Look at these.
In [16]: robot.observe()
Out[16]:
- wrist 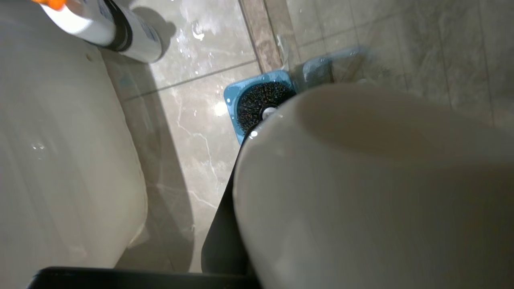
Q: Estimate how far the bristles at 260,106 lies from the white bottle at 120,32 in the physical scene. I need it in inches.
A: about 8.9in
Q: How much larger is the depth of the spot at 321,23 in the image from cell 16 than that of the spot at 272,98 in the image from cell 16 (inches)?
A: about 4.7in
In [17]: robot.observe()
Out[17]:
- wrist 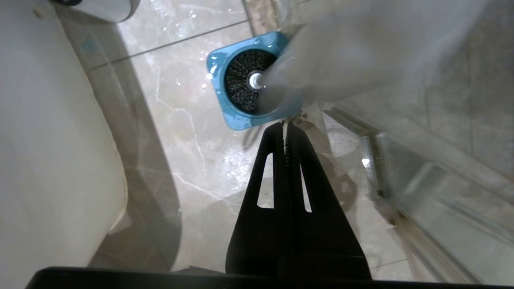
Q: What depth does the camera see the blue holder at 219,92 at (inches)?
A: about 11.7in
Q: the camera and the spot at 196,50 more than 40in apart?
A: nope
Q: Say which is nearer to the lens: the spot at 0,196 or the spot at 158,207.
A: the spot at 0,196
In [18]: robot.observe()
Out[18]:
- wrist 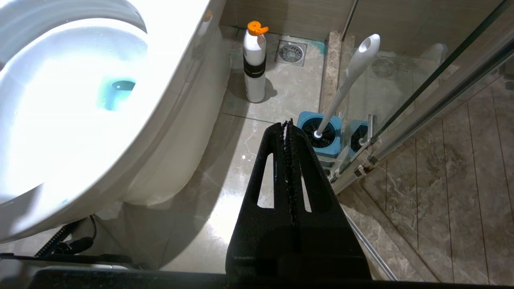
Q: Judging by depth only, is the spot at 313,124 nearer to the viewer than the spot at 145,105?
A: nope
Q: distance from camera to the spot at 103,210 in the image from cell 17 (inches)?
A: about 17.5in
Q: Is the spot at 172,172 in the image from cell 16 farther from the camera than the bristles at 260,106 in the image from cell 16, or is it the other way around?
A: the spot at 172,172 in the image from cell 16
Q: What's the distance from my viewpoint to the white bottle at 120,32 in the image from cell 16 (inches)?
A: about 14.3in
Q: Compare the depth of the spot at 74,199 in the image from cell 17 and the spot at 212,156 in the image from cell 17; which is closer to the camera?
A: the spot at 74,199 in the image from cell 17
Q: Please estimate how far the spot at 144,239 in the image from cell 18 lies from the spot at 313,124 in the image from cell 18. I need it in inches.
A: about 20.1in
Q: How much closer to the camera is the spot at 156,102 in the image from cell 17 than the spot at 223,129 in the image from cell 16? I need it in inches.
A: 3.0in
